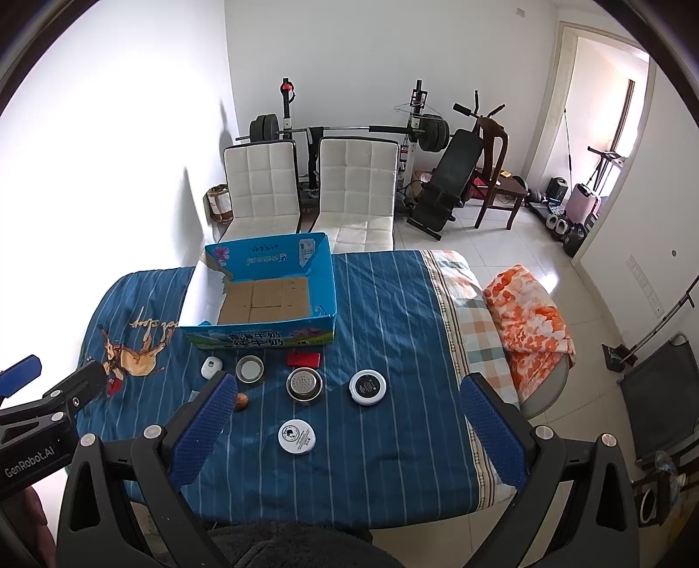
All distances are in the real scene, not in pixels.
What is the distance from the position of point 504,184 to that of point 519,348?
1859mm

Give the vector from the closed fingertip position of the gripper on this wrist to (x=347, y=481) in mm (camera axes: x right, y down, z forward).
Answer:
(0, 303, 280)

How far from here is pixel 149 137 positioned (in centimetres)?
78.7

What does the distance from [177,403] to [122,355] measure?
244 millimetres

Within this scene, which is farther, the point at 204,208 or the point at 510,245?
the point at 510,245

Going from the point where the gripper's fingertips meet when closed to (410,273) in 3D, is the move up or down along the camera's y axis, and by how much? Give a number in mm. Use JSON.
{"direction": "up", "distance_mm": 97}

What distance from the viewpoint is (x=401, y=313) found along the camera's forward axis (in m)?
0.634

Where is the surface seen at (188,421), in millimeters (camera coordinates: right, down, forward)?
(-55, 43, 74)

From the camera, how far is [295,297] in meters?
0.662

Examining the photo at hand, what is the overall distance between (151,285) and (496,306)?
1.016m

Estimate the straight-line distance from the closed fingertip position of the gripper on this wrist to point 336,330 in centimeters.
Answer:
48.3

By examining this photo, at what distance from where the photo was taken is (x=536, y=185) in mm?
2351

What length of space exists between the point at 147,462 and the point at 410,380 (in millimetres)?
538

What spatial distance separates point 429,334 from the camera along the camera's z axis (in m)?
0.599

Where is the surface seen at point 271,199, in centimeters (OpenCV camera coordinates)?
(-40.5, -51.8, 133.1)

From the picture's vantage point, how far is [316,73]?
155.4 centimetres

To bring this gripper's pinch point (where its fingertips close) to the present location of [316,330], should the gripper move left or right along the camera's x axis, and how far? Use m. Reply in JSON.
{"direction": "left", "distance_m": 0.062}

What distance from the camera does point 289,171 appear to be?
1231 mm

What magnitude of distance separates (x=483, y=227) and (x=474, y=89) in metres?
1.279

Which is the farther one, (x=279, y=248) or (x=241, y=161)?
(x=241, y=161)

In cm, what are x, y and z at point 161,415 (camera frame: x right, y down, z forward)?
(-41.8, 26.8, 45.5)

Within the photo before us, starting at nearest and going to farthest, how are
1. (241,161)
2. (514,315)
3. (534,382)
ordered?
(534,382), (514,315), (241,161)

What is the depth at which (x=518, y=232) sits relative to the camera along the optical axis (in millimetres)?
2056

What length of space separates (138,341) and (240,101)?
2098 mm

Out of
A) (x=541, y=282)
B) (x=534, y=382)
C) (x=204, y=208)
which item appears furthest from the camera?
(x=541, y=282)

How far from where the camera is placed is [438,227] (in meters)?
1.876

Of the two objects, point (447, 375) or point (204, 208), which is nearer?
point (447, 375)
